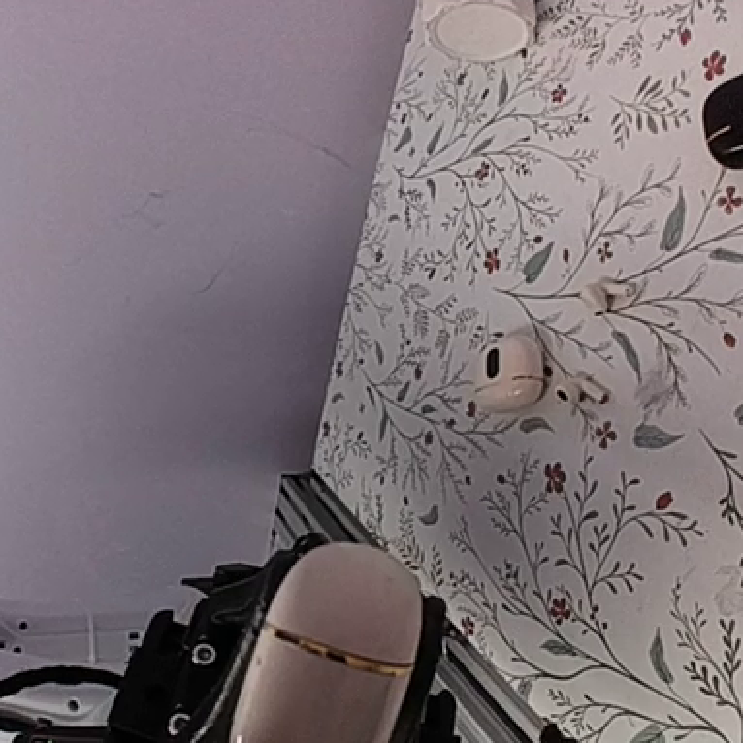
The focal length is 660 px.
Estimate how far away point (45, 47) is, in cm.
51.2
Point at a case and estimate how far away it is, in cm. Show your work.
Location: (330, 685)
Edges: (250, 658), (398, 712)
Size in the image = √((398 − 250)² + (712 − 658)²) = 158 px
Actual size ≈ 2.2 cm
Distance = focal length × actual size / size in the image = 660 × 2.2 / 158 = 9.2 cm
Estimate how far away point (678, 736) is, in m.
0.276
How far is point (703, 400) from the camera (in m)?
0.287
